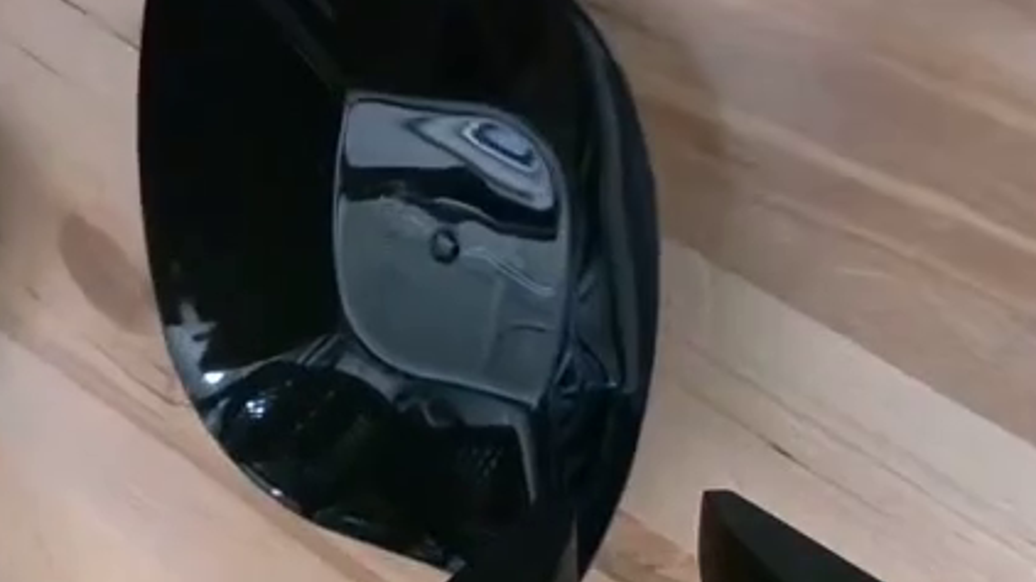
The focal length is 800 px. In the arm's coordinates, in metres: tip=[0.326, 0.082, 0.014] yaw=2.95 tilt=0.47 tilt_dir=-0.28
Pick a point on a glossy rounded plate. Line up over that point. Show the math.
Glossy rounded plate: pixel (386, 261)
Where the gripper would land: (699, 462)
Gap right in the image ≈ -0.051 m
Gap up in the image ≈ 0.030 m
Image right, in the arm's axes = (cos(yaw), sin(yaw)) = (cos(2.95), sin(2.95)) = (-0.982, 0.190)
Image up, in the arm's axes = (-sin(yaw), cos(yaw)) = (-0.190, -0.982)
Move = gap right * image right + gap up * image up = -0.051 * (-0.982, 0.190) + 0.030 * (-0.190, -0.982) = (0.044, -0.039) m
New position = tip + move = (0.326, 0.082) + (0.044, -0.039) = (0.370, 0.043) m
Distance to move = sqrt(0.044^2 + (-0.039)^2) = 0.059 m
Lined up before the move (within 0.02 m)? 0.059 >= 0.02, so no
